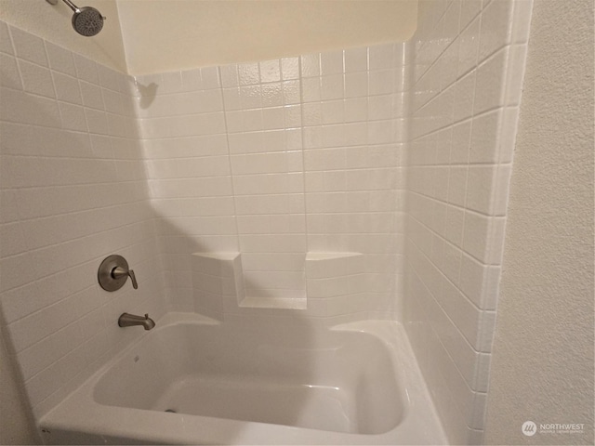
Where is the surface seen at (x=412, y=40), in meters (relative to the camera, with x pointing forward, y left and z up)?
(0.96, -0.43, 0.69)

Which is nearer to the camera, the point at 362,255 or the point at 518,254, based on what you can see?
the point at 518,254

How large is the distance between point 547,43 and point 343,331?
1.15 m

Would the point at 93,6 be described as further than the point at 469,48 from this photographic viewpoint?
Yes

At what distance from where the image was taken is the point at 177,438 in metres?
0.69

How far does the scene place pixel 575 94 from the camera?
332mm

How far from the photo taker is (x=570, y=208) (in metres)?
0.34

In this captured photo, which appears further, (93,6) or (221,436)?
(93,6)

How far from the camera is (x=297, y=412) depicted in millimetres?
1149

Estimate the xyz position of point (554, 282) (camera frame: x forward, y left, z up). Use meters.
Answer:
(0.37, -0.38, -0.09)

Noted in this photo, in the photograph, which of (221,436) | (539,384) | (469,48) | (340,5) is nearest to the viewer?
(539,384)

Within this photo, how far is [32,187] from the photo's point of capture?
0.77 metres

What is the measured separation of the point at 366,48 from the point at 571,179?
94cm

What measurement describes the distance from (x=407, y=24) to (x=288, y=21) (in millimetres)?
475

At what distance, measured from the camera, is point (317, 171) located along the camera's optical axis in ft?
3.74

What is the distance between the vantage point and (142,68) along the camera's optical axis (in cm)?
119

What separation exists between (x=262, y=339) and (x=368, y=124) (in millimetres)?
1136

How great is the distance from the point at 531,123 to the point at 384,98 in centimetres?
73

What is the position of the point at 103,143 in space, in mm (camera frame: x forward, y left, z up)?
(1029, 788, 323)

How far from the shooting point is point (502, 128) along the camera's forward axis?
0.43 m

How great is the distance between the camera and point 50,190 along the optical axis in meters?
0.82

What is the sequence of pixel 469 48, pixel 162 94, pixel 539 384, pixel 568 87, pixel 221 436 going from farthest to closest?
1. pixel 162 94
2. pixel 221 436
3. pixel 469 48
4. pixel 539 384
5. pixel 568 87

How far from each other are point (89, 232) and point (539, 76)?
51.4 inches
